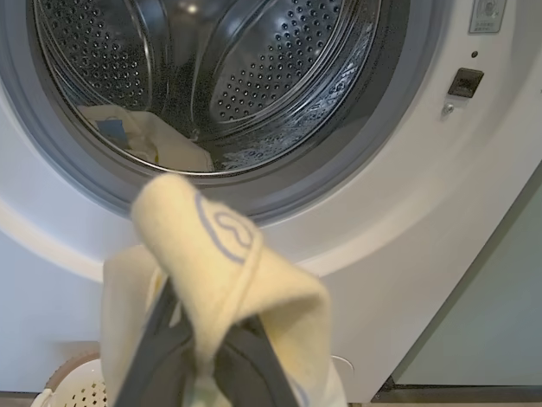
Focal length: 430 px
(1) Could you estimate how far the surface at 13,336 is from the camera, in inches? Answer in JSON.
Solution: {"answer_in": 16.9}
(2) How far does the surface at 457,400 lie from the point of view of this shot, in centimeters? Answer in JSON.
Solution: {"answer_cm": 71.8}
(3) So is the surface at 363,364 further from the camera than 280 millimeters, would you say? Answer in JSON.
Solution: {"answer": true}
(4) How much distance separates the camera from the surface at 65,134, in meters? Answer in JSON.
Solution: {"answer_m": 0.332}
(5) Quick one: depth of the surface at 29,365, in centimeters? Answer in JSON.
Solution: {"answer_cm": 46.5}
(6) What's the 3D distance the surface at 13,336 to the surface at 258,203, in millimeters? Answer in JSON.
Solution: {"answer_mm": 311}
